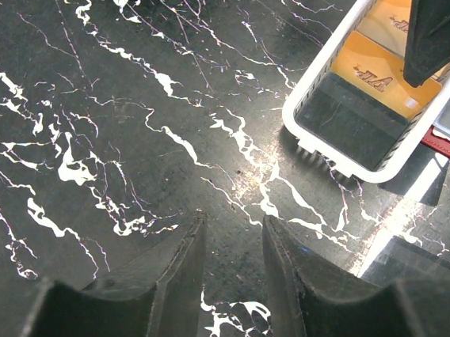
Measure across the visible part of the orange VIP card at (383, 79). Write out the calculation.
Physical size ~ 4.2 cm
Edge pixels: (373, 96), (398, 57)
Size in pixels = sqrt((398 - 373)**2 + (96 - 57)**2) = 46 px
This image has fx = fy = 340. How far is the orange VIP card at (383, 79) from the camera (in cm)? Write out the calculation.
Distance from the camera = focal length * physical size / size in pixels = 340 * 4.2 / 46 = 31.0 cm
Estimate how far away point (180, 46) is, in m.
0.348
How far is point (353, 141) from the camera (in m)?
0.312
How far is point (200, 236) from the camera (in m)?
0.125
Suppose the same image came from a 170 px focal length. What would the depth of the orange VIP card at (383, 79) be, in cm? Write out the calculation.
Distance from the camera = focal length * physical size / size in pixels = 170 * 4.2 / 46 = 15.5 cm
